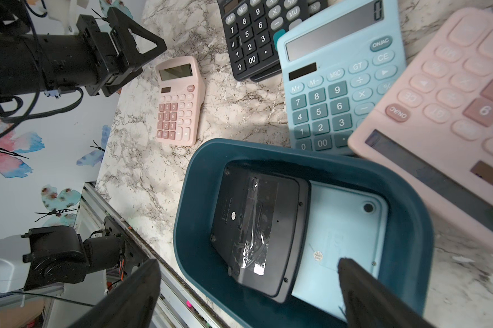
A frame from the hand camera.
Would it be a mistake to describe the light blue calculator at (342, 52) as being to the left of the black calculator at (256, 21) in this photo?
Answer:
Yes.
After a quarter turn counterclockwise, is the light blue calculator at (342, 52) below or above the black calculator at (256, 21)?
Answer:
Above.
